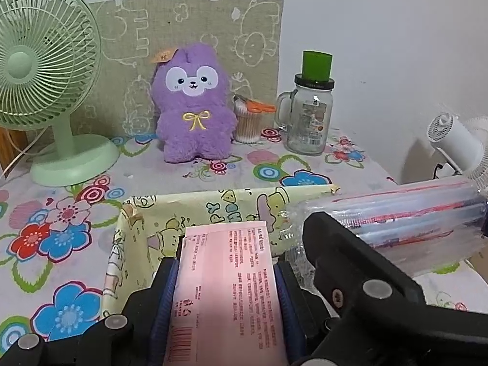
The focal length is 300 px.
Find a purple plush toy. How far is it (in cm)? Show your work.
Pixel: (189, 90)
Edges: (157, 107), (226, 99)
Size in the image = √((226 - 157)² + (107 - 99)²) = 69 px
True size ≈ 12.0 cm
Depth = focal length · true size / size in the image = 300 · 12.0 / 69 = 52.2 cm
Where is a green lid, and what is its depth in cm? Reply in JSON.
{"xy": [315, 68], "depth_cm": 45.9}
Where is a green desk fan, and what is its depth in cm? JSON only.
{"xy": [30, 42], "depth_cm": 27.8}
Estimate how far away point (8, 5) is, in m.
0.24
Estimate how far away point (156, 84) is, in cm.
49.1
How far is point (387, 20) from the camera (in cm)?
53.9
